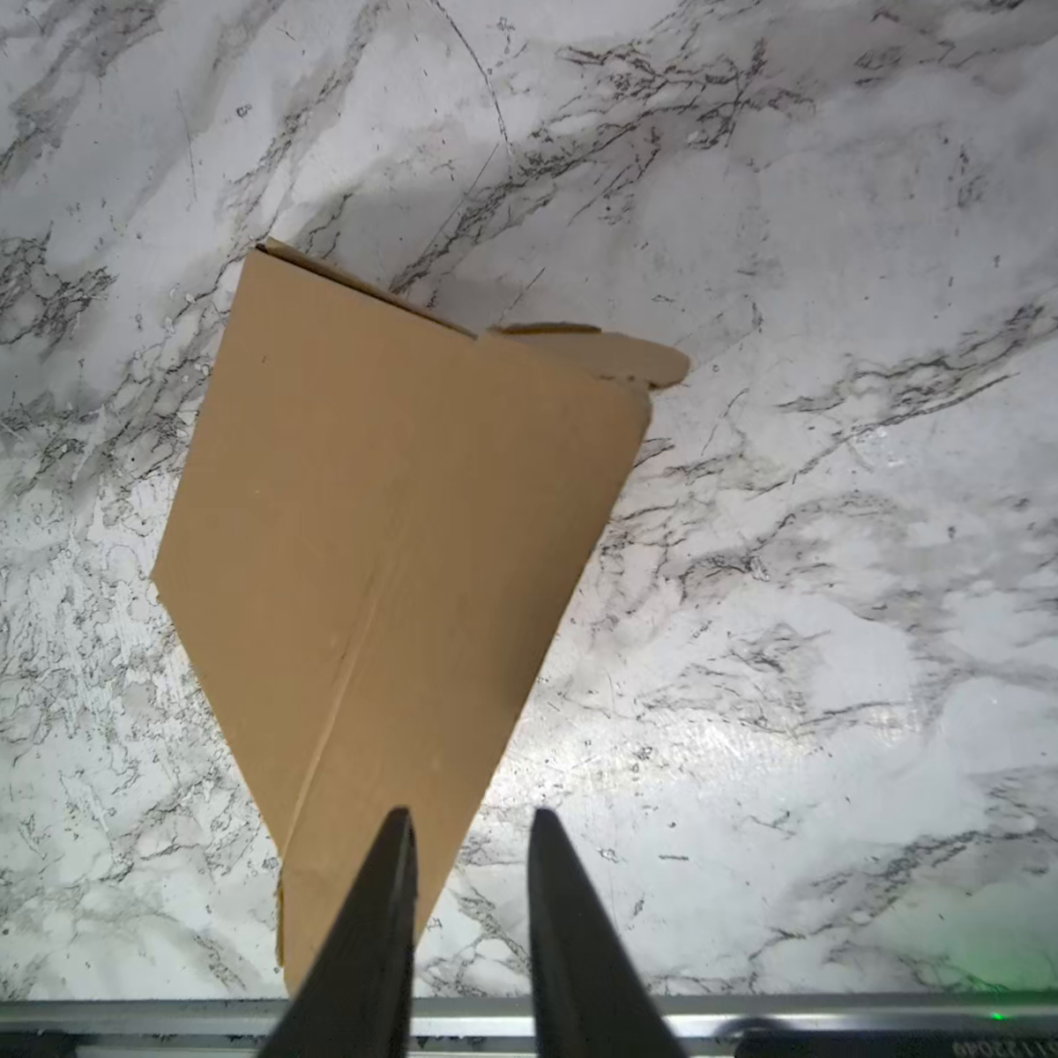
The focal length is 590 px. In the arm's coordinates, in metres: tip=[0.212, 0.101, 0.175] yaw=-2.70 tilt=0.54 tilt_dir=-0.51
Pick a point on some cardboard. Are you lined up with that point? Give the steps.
Cardboard: at (385, 607)
Spot straight below the gripper: (611, 628)
Gap right in the picture ~ -0.047 m
Gap up in the picture ~ 0.024 m
Picture right, in the arm's axes = (cos(yaw), sin(yaw)) = (cos(-2.70), sin(-2.70)) = (-0.904, -0.427)
Picture up, in the arm's axes = (-sin(yaw), cos(yaw)) = (0.427, -0.904)
Move = gap right * picture right + gap up * picture up = -0.047 * (-0.904, -0.427) + 0.024 * (0.427, -0.904) = (0.053, -0.002) m
Goal = tip + move = (0.212, 0.101) + (0.053, -0.002) = (0.265, 0.099) m
Distance to move = sqrt(0.053**2 + (-0.002)**2) = 0.053 m
Lined up (within 0.02 m)? 0.053 >= 0.02, so no
